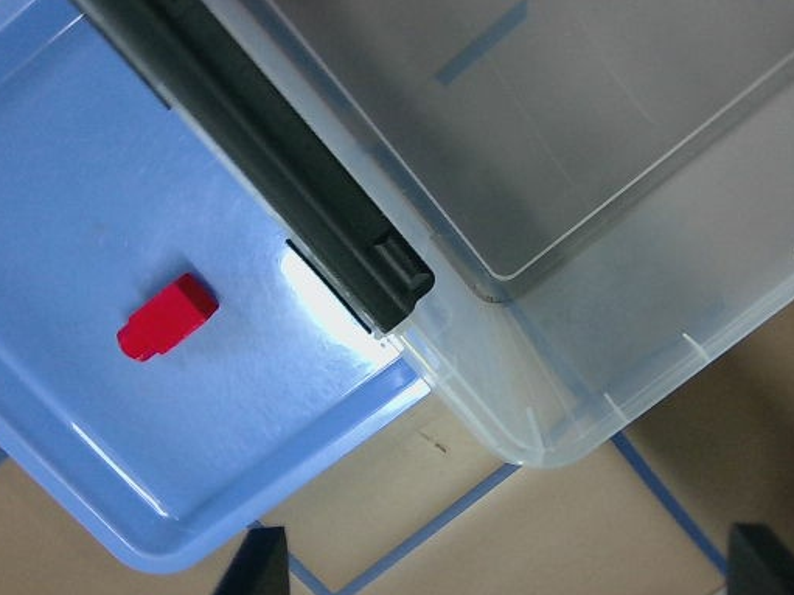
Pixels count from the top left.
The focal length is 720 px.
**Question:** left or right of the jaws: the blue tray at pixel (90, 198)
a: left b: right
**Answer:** a: left

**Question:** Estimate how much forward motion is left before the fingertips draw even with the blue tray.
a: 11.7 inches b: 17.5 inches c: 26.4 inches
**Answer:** a: 11.7 inches

